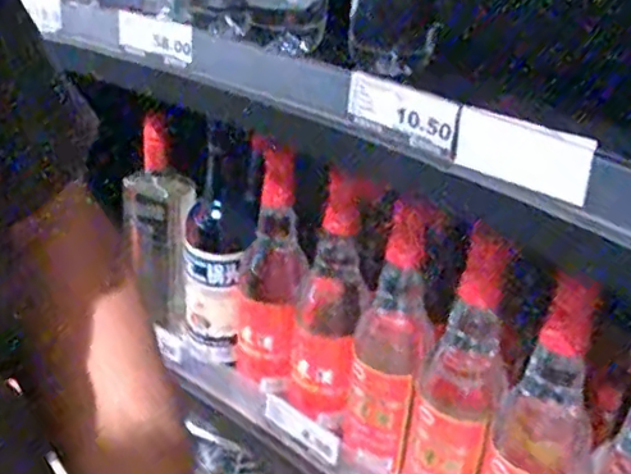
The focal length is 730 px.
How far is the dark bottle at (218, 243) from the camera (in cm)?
75.0
